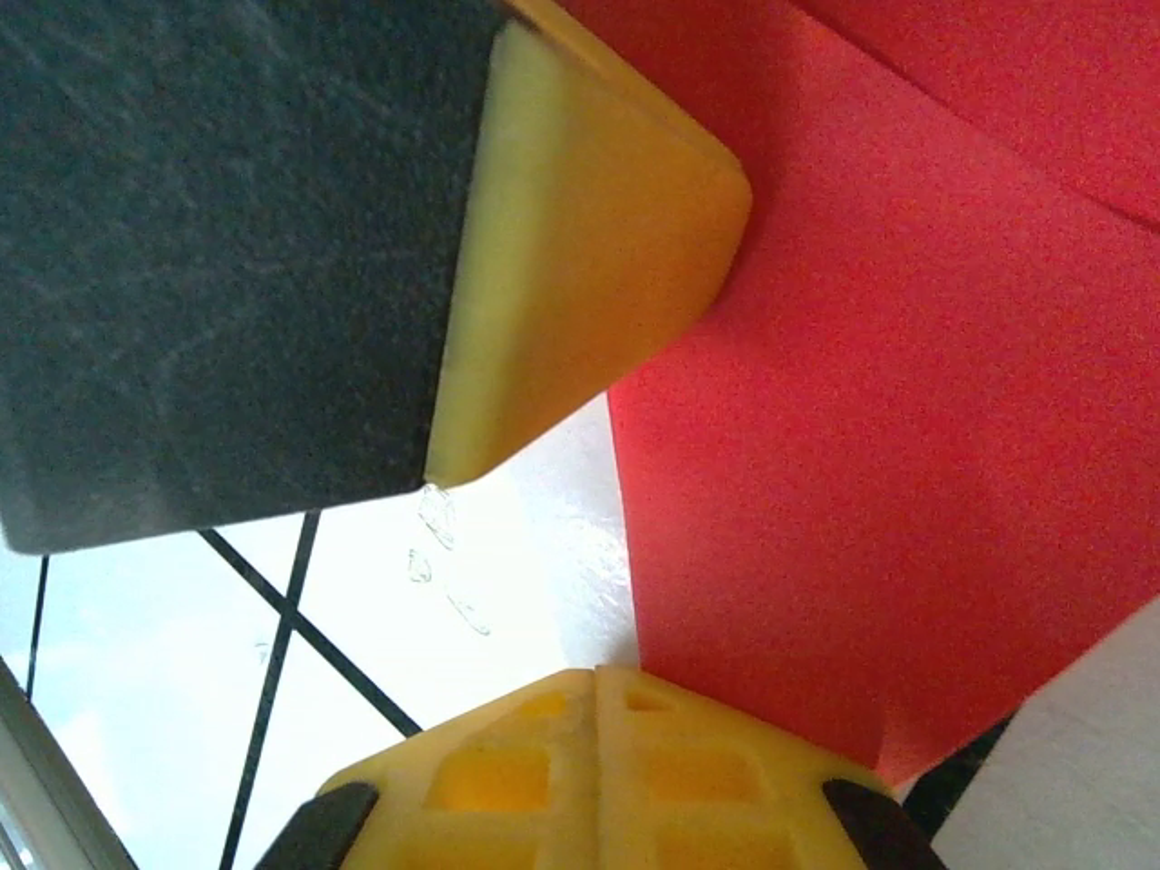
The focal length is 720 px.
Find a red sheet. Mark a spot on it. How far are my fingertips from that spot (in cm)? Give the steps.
Where the fingertips would meet: at (595, 706), depth ≈ 9.3 cm
Red sheet: at (892, 463), depth ≈ 7.3 cm
Ahead = object depth − fingertip depth = 7.3 − 9.3 = -2.0 cm
Right of the fingertips ≈ 3.0 cm
Down from the fingertips ≈ -3.2 cm
Total distance = √(ahead² + right² + down²) = √((-2.0)² + 3.0² + (-3.2)²) = 4.8 cm
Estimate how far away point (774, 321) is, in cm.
7.8
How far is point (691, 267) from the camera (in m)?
0.07
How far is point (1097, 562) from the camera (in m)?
0.06
